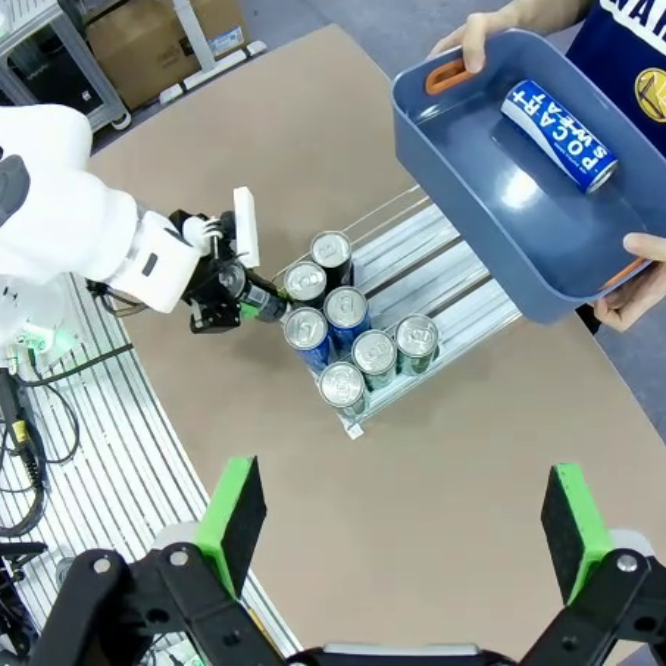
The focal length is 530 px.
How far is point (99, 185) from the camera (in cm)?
38.9
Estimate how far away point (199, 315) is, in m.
0.544
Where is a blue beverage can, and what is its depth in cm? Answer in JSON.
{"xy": [305, 327], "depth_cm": 61.3}
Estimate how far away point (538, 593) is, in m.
0.656
